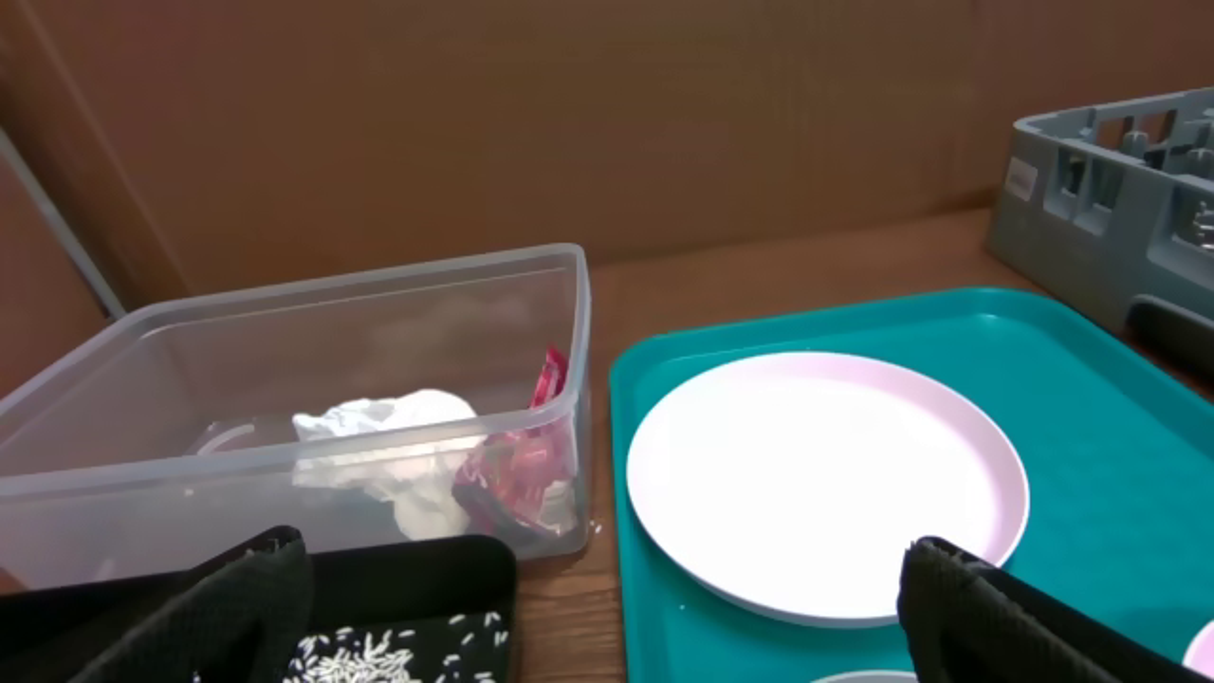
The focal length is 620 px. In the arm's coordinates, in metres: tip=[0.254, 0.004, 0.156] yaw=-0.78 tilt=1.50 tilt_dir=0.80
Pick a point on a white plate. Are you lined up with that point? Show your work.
White plate: at (824, 480)
Where the gripper would land if lowered straight down: below the picture
Offset right in the picture ≈ 0.090 m
Offset up in the picture ≈ 0.173 m
Picture right, in the arm's axes = (cos(yaw), sin(yaw)) = (cos(-0.78), sin(-0.78)) = (0.711, -0.703)
Picture up, in the arm's axes = (-sin(yaw), cos(yaw)) = (0.703, 0.711)
Move = offset right · picture right + offset up · picture up = 0.090 · (0.711, -0.703) + 0.173 · (0.703, 0.711) = (0.186, 0.060) m
Goal = tip + move = (0.254, 0.004) + (0.186, 0.060) = (0.440, 0.064) m
Length of the move = √(0.186² + 0.060²) = 0.195 m
Lined up (within 0.02 m)? 0.195 ≥ 0.02, so no
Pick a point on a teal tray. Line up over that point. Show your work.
Teal tray: at (1072, 370)
Where the gripper would land if lowered straight down: below the picture
Offset right in the picture ≈ 0.258 m
Offset up in the picture ≈ 0.243 m
Picture right, in the arm's axes = (cos(yaw), sin(yaw)) = (cos(-0.78), sin(-0.78)) = (0.711, -0.703)
Picture up, in the arm's axes = (-sin(yaw), cos(yaw)) = (0.703, 0.711)
Move = offset right · picture right + offset up · picture up = 0.258 · (0.711, -0.703) + 0.243 · (0.703, 0.711) = (0.354, -0.009) m
Goal = tip + move = (0.254, 0.004) + (0.354, -0.009) = (0.608, -0.005) m
Length of the move = √(0.354² + (-0.009)²) = 0.354 m
Lined up before moving (within 0.02 m)? 0.354 ≥ 0.02, so no
